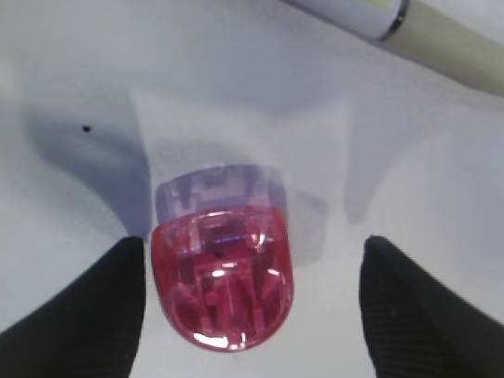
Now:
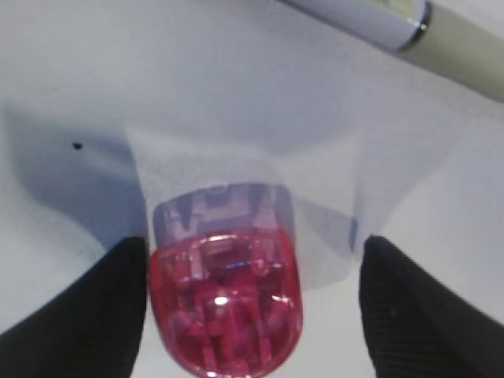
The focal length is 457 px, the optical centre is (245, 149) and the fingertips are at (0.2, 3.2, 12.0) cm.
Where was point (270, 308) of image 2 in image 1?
[263, 281]
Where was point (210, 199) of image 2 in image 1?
[208, 180]
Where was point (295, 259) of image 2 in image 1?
[287, 236]
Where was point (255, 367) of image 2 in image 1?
[249, 335]
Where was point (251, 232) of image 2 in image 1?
[246, 209]
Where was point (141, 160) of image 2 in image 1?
[144, 142]
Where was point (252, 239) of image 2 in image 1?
[246, 216]
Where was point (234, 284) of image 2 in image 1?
[230, 257]
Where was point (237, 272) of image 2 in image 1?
[233, 246]
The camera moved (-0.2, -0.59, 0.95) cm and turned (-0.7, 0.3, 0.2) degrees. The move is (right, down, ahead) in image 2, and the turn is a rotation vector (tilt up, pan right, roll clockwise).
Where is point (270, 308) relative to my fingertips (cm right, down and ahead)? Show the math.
Match in image 1: (263, 281)
Lens distortion: small
With the camera's turn undone = (263, 281) rotated by (0.7, -0.3, -0.2) degrees = (261, 275)
Shift in y = 275 - 308 = -33 px
Pixels from centre = 275 - 149 = 126 px
Depth = (focal length * move down - pixels from centre * move ahead) / shift = (457 * (-0.59) - 126 * 0.95) / (-33) = (-269.63 - 119.7) / (-33) = -389.33 / (-33) = 11.8 cm
Right of the camera = (x - centre x) * depth / focal length = (270 - 245) * 11.8 / 457 = 0.6 cm
Down from the camera = (y - centre y) * depth / focal length = (308 - 149) * 11.8 / 457 = 4.1 cm
From the fingertips = (right, down, depth) - fingertips = (0.6, 4.1, 11.8) - (0.2, 3.2, 12.0) = (0.4, 0.9, -0.2) cm
Would the fingertips close on that exact spot? yes
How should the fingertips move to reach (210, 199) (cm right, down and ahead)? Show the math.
Match in image 1: (208, 180)
Lens distortion: small
With the camera's turn undone = (208, 180) rotated by (0.7, -0.3, -0.2) degrees = (206, 175)
Shift in y = 175 - 199 = -24 px
Pixels from centre = 175 - 149 = 26 px
Depth = (focal length * move down - pixels from centre * move ahead) / shift = (457 * (-0.59) - 26 * 0.95) / (-24) = (-269.63 - 24.7) / (-24) = -294.33 / (-24) = 12.3 cm
Right of the camera = (x - centre x) * depth / focal length = (210 - 245) * 12.3 / 457 = -0.9 cm
Down from the camera = (y - centre y) * depth / focal length = (199 - 149) * 12.3 / 457 = 1.3 cm
From the fingertips = (right, down, depth) - fingertips = (-0.9, 1.3, 12.3) - (0.2, 3.2, 12.0) = (-1.1, -1.9, 0.3) cm
Would the fingertips close on that exact spot? maybe
